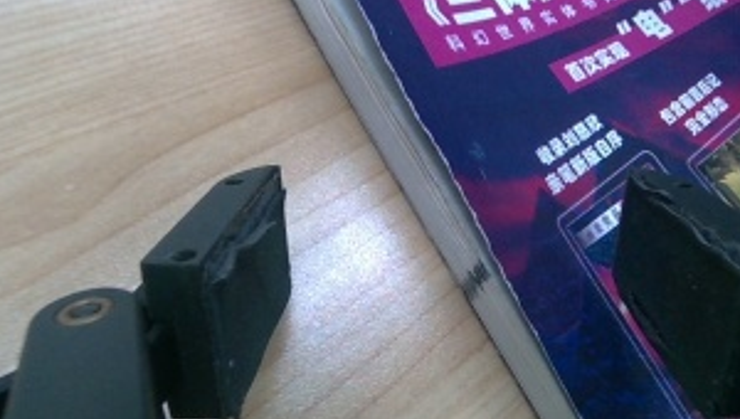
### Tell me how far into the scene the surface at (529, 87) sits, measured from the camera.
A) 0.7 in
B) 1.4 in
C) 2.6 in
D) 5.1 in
D

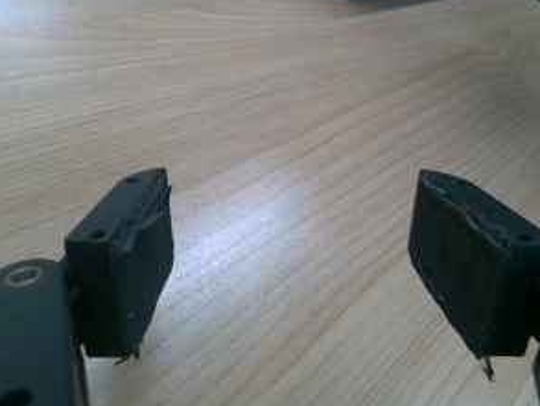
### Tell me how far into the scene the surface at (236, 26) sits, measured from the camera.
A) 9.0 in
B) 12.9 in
A

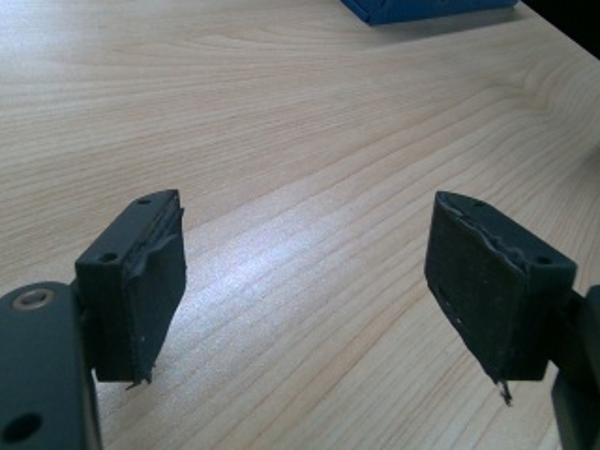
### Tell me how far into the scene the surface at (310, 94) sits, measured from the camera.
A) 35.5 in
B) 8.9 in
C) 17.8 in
B

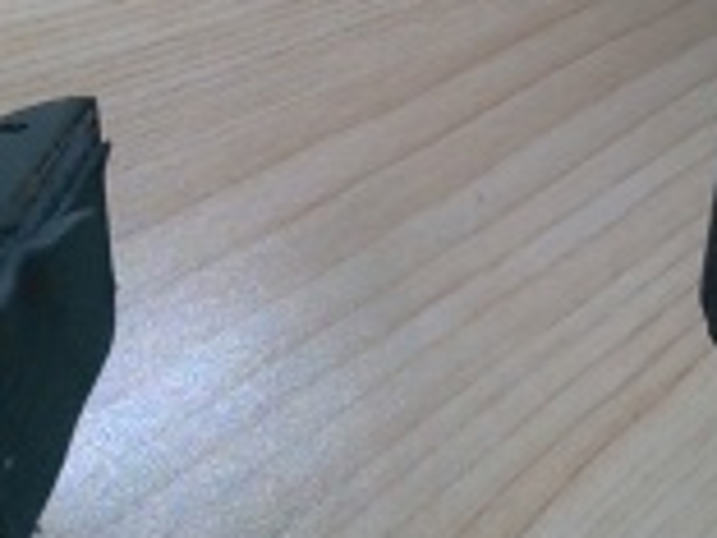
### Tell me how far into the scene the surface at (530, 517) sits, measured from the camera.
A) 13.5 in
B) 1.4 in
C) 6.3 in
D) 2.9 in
C

